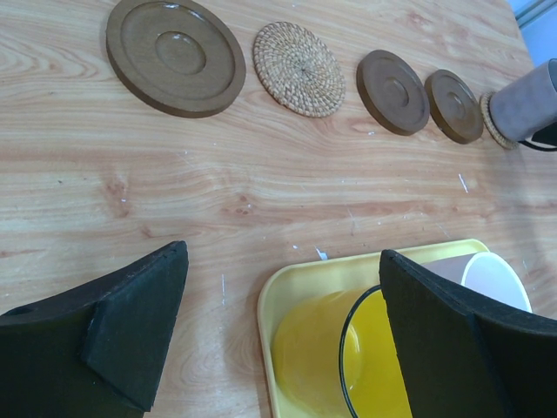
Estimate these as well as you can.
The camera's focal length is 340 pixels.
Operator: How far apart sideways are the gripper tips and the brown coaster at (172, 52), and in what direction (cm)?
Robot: Looks like 9.3 cm left.
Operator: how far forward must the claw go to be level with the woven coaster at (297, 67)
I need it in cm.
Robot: Close to 24.6 cm.
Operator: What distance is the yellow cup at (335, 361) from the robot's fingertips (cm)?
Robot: It measures 7.1 cm.
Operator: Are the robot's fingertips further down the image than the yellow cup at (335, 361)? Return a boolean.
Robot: False.
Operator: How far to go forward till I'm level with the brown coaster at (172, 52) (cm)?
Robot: Still 18.9 cm.
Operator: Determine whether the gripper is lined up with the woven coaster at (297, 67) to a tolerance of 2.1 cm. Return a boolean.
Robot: false
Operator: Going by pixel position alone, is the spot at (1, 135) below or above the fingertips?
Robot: The spot at (1, 135) appears above the fingertips in the camera image.
